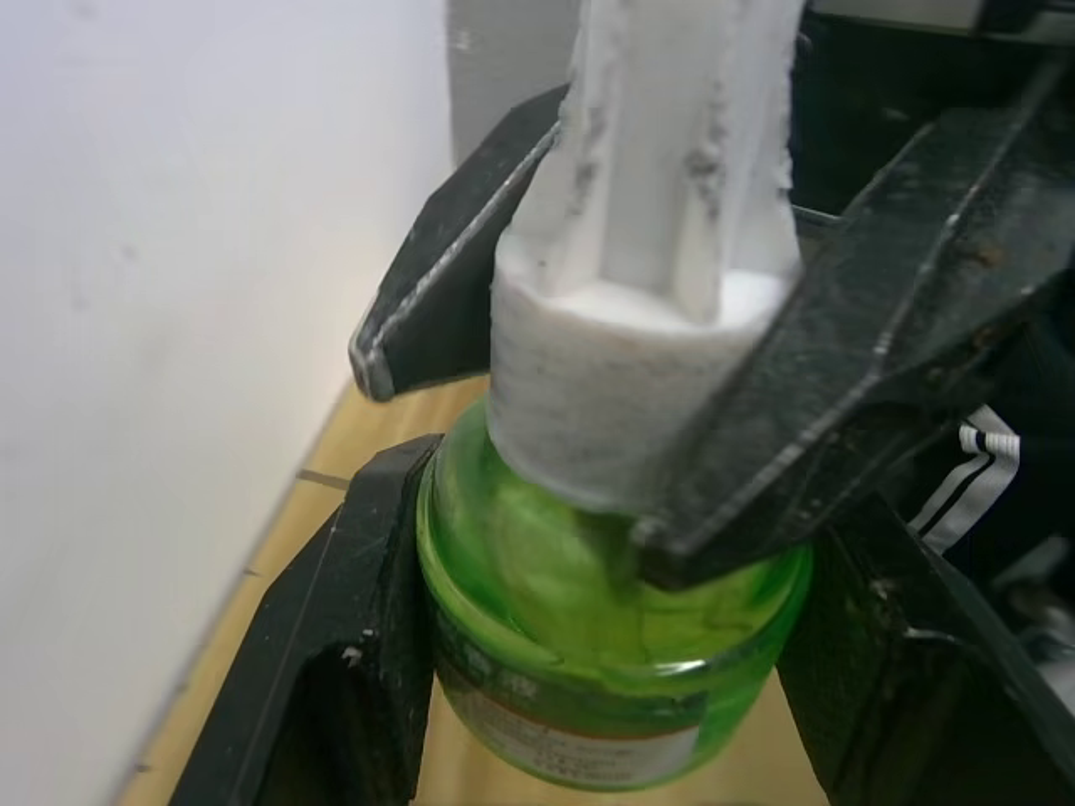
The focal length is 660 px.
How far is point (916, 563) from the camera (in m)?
0.062
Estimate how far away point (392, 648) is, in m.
0.060
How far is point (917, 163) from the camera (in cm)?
6.2
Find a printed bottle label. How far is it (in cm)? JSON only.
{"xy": [578, 739], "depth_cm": 6.3}
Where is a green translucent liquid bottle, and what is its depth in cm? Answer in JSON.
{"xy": [588, 657], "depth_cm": 5.8}
